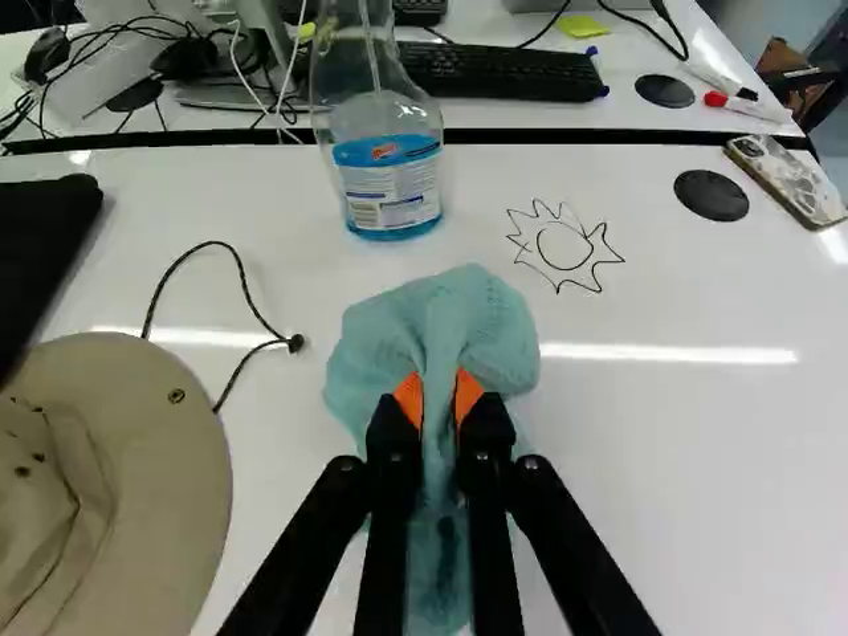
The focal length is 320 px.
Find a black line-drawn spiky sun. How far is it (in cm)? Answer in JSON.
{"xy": [563, 245], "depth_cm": 35.6}
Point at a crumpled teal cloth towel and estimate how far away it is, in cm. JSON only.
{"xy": [436, 318], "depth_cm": 15.6}
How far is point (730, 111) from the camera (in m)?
0.456
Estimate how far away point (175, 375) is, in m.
0.286
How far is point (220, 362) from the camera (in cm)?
29.7
